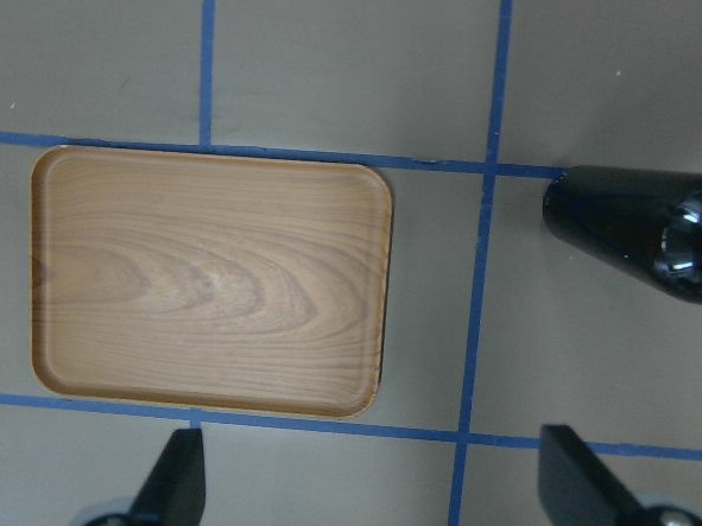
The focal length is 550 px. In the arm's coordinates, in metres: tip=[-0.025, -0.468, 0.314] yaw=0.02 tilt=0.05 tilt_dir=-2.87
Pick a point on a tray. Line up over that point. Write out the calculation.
Tray: at (209, 281)
Going straight down, the gripper lands at: (357, 266)
Error right in the picture ≈ -0.130 m
Error up in the picture ≈ -0.014 m
Picture right, in the arm's axes = (cos(yaw), sin(yaw)) = (cos(0.02), sin(0.02)) = (1.000, 0.020)
Picture up, in the arm's axes = (-sin(yaw), cos(yaw)) = (-0.020, 1.000)
Move = error right * picture right + error up * picture up = -0.130 * (1.000, 0.020) + (-0.014) * (-0.020, 1.000) = (-0.130, -0.017) m
Goal = tip + move = (-0.025, -0.468) + (-0.130, -0.017) = (-0.155, -0.485) m
Distance to move = sqrt((-0.130)^2 + (-0.017)^2) = 0.131 m
Already lined up (within 0.02 m)? 0.131 >= 0.02, so no
